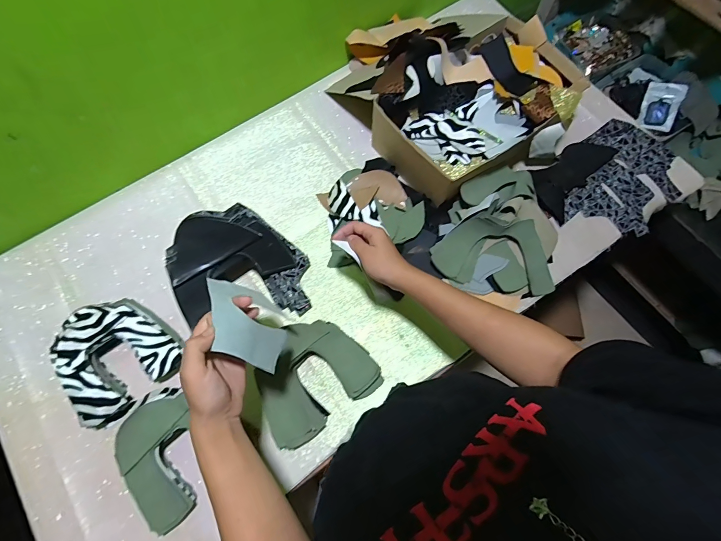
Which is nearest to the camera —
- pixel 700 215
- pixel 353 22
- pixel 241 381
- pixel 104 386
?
pixel 241 381

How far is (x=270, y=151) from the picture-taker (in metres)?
0.68

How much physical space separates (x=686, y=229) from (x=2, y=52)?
1.16 meters

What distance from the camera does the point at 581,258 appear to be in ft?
2.00

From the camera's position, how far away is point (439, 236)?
605 millimetres

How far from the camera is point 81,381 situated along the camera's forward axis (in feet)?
1.66

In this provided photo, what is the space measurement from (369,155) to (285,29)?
0.844ft

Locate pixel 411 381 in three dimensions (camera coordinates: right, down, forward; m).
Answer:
(0.079, 0.172, 0.545)

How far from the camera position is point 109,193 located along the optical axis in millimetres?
669

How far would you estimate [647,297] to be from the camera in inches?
43.98

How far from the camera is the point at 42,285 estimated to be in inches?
23.37

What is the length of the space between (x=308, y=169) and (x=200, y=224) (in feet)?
0.80

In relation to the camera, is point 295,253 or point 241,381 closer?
point 241,381

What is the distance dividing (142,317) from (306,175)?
36.4 centimetres

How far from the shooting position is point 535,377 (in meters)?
0.36

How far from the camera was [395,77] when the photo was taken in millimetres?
583

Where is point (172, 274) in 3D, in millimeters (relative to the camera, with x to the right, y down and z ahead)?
(-273, 6, 512)

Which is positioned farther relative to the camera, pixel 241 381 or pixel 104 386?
pixel 104 386

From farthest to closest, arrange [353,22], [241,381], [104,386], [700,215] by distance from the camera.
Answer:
[700,215]
[353,22]
[104,386]
[241,381]

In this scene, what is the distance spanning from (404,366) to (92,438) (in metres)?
0.47

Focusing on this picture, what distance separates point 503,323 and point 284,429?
33.4cm

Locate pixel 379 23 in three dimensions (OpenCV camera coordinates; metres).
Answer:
(0.038, -0.493, 0.703)

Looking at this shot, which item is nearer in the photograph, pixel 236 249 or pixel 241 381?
pixel 241 381
